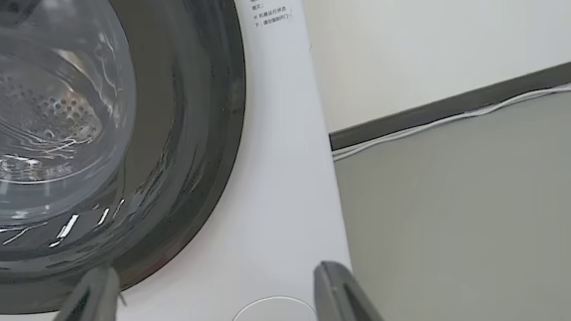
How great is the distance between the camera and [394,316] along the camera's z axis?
0.670m

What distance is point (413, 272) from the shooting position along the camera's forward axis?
72.8cm

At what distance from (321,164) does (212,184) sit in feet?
0.365

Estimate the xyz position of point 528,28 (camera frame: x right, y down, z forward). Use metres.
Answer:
(0.432, -0.235, 0.966)

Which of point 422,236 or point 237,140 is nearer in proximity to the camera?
point 237,140

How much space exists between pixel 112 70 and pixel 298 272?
0.985 feet

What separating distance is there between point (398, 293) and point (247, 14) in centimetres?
45.9

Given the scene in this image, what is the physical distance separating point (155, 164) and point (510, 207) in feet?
1.885

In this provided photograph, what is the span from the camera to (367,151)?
101.6cm

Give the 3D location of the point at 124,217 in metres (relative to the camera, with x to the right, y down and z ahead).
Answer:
(-0.161, 0.057, 0.472)

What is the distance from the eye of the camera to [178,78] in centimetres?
41.8

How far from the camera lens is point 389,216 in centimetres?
84.2

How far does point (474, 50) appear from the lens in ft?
3.178

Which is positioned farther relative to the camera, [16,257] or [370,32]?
[370,32]

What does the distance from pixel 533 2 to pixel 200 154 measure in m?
0.759

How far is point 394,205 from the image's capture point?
2.828ft

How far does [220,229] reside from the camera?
20.17 inches

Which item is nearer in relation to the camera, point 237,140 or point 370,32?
point 237,140

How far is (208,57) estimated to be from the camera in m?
0.409

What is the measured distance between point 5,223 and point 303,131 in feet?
1.045

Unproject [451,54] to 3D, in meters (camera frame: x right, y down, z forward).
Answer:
(0.299, -0.192, 0.965)
